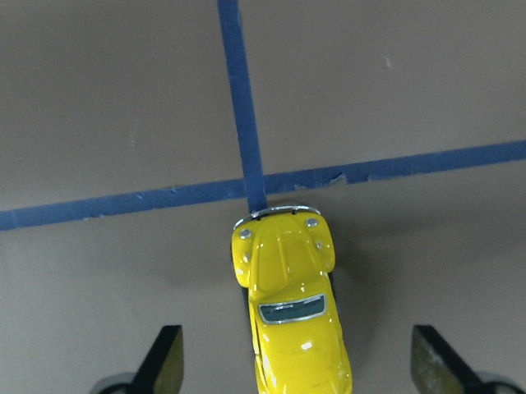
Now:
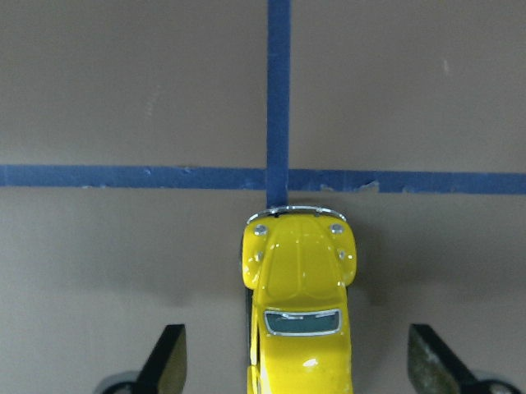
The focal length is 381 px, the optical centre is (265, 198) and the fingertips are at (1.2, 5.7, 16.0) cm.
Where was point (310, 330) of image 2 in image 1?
[300, 315]
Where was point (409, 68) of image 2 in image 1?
[356, 68]
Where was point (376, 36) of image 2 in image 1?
[322, 45]
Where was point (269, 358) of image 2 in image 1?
[268, 345]
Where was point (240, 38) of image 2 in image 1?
[202, 66]
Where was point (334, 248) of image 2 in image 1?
[312, 240]
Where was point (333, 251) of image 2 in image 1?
[311, 243]
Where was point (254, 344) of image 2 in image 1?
[254, 335]
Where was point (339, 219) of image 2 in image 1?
[314, 213]
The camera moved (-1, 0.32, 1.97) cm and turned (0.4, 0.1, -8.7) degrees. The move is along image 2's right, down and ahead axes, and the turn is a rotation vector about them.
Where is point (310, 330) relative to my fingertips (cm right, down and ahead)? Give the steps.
Same point in image 1: (300, 315)
Lens distortion: small
Corrected for the turn = (300, 315) rotated by (-0.4, -0.1, 8.7) degrees = (281, 322)
Disparity in x = 281 - 310 = -29 px
Pixels from centre = 281 - 265 = 16 px
Depth = (focal length × move right - pixels from centre × move ahead) / disparity = (381 × (-1) - 16 × 1.97) / (-29) = (-381 - 31.52) / (-29) = -412.52 / (-29) = 14.2 cm
Right of the camera = (x - centre x) × depth / focal length = (310 - 265) × 14.2 / 381 = 1.7 cm
Down from the camera = (y - centre y) × depth / focal length = (330 - 198) × 14.2 / 381 = 4.9 cm
Offset = (right, down, depth) - fingertips = (1.7, 4.9, 14.2) - (1.2, 5.7, 16.0) = (0.5, -0.8, -1.8) cm
Between the fingers? maybe
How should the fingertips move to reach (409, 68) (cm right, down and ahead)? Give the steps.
Same point in image 1: (356, 68)
Lens distortion: small
Corrected for the turn = (356, 68) rotated by (-0.4, -0.1, 8.7) degrees = (373, 86)
Disparity in x = 373 - 409 = -36 px
Pixels from centre = 373 - 265 = 108 px
Depth = (focal length × move right - pixels from centre × move ahead) / disparity = (381 × (-1) - 108 × 1.97) / (-36) = (-381 - 212.76) / (-36) = -593.76 / (-36) = 16.5 cm
Right of the camera = (x - centre x) × depth / focal length = (409 - 265) × 16.5 / 381 = 6.2 cm
Down from the camera = (y - centre y) × depth / focal length = (68 - 198) × 16.5 / 381 = -5.6 cm
Offset = (right, down, depth) - fingertips = (6.2, -5.6, 16.5) - (1.2, 5.7, 16.0) = (5.0, -11.3, 0.5) cm
Between the fingers? no
